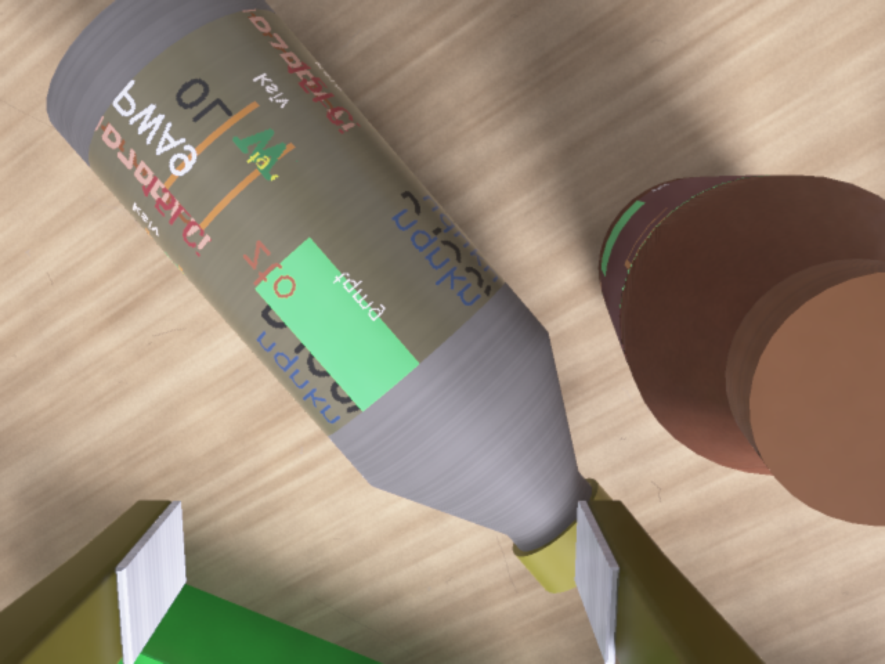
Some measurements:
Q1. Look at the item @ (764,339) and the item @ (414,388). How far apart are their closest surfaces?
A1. around 0.6 inches

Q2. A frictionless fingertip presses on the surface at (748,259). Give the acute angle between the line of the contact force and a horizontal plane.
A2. around 25 deg

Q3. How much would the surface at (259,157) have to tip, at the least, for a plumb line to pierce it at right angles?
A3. around 22 deg

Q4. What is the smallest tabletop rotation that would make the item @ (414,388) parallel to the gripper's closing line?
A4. around 48 deg

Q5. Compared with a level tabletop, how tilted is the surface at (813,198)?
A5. around 65 deg

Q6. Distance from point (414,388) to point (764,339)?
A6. around 3.7 inches

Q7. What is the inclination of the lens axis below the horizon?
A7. around 76 deg

